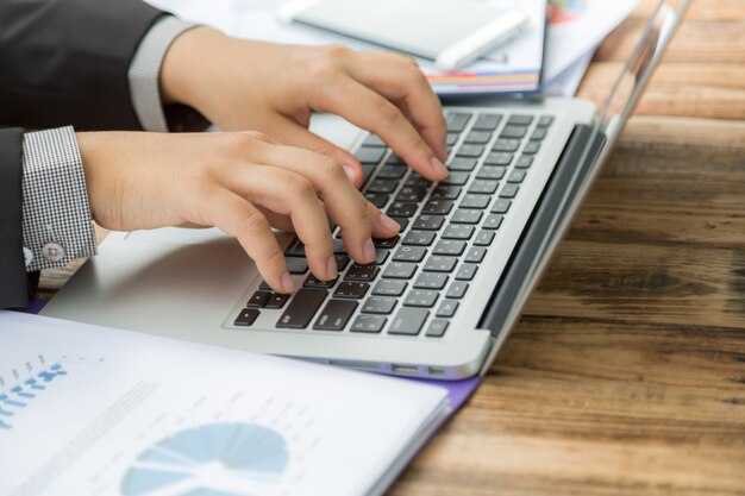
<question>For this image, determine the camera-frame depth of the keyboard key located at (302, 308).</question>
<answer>933 mm.</answer>
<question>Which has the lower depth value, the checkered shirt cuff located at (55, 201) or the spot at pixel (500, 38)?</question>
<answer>The checkered shirt cuff located at (55, 201).</answer>
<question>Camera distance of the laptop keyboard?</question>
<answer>994 mm.</answer>
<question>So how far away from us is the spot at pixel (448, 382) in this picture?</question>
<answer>884 mm.</answer>
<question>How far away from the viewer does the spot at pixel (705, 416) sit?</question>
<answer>851 mm.</answer>
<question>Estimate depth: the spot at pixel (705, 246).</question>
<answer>997 mm.</answer>
